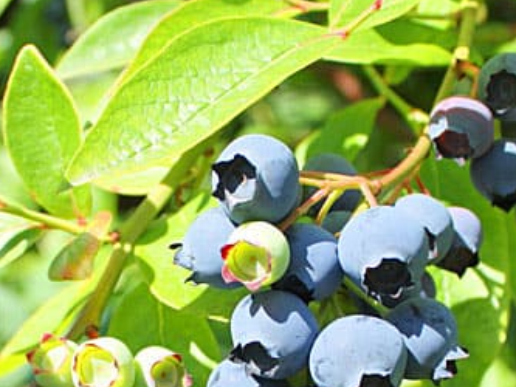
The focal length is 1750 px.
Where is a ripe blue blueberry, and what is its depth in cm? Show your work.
Location: (385, 253)
Endpoints: (369, 208), (400, 301)
Size in the image = sqrt((400 - 369)^2 + (301 - 208)^2) = 98 px
True size: about 1.4 cm
Distance = focal length * true size / size in the image = 1750 * 1.4 / 98 = 25.0 cm
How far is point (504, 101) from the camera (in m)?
0.283
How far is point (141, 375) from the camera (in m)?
0.288
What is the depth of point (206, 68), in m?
0.274
